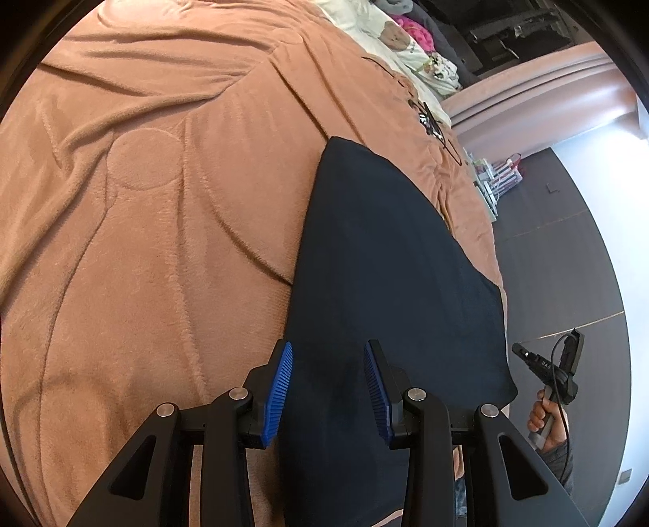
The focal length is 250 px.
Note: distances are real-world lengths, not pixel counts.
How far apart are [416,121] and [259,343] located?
1.760 feet

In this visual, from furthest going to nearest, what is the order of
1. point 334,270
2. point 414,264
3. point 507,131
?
1. point 507,131
2. point 414,264
3. point 334,270

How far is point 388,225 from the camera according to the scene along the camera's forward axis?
19.5 centimetres

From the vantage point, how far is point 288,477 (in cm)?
10.4

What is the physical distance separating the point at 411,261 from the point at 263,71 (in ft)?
0.826

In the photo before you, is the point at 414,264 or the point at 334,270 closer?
the point at 334,270

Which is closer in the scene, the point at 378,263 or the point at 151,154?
the point at 151,154

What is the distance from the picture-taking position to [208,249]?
0.122 m

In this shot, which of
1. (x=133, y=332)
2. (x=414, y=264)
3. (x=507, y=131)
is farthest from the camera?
(x=507, y=131)

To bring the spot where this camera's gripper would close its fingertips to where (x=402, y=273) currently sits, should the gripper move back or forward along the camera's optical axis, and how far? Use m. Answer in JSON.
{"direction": "forward", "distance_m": 0.058}

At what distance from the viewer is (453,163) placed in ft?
1.676

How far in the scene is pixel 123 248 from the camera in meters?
0.090

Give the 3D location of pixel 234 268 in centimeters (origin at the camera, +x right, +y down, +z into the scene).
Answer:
(-5.0, -0.7, 13.2)

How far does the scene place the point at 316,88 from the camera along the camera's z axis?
9.52 inches

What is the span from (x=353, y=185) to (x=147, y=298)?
0.165 m

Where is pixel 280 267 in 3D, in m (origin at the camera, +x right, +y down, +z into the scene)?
(-0.027, -0.008, 0.152)

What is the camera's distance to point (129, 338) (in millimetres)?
84

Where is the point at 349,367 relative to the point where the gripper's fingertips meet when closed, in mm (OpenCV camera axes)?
(15, 16, 9)

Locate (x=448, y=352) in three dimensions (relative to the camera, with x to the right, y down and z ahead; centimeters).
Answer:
(11.1, 6.4, 19.9)

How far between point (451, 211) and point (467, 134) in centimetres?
128.3

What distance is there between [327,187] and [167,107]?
0.136 metres

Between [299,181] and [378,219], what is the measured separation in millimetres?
69

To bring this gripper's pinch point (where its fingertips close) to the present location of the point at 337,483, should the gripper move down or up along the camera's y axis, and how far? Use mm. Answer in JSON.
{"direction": "down", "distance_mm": 84}

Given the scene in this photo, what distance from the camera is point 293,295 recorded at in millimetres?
141

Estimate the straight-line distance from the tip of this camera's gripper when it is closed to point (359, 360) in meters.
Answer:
0.028

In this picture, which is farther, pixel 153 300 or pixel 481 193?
pixel 481 193

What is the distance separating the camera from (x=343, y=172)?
0.190 meters
